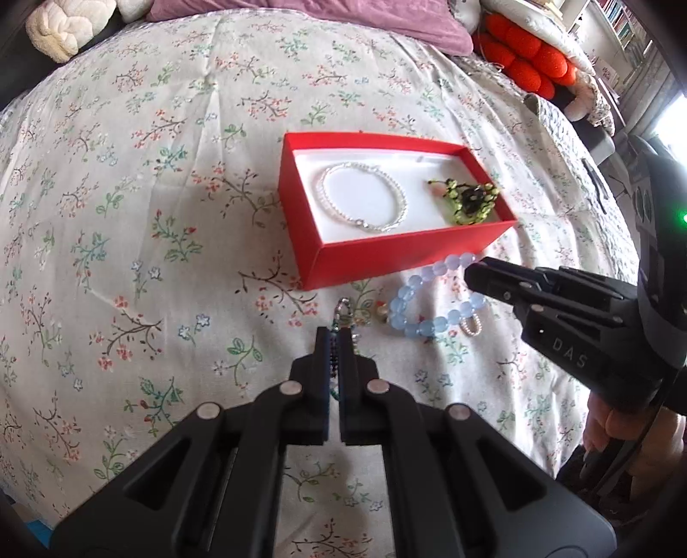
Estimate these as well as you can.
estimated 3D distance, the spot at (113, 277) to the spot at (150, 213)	5.9 centimeters
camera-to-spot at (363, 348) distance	17.6 centimeters
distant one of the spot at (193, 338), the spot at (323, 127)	The spot at (323, 127)
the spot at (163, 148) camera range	19.2 centimeters
